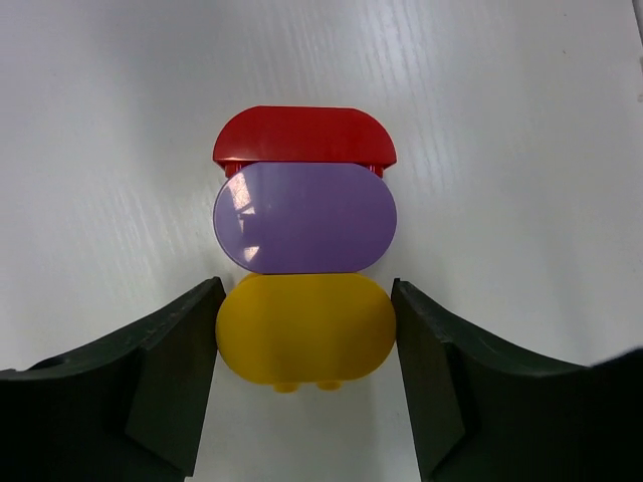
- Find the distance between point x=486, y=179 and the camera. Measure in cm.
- Maybe 17.1 cm.
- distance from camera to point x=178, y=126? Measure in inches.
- Maybe 6.2 in.
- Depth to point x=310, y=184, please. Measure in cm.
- The camera is 13.0 cm from point x=310, y=184.
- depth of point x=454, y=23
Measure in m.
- I'd estimate 0.168 m.
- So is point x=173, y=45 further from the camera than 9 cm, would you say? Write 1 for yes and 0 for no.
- 1
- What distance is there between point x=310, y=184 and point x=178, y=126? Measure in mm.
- Roughly 67 mm.
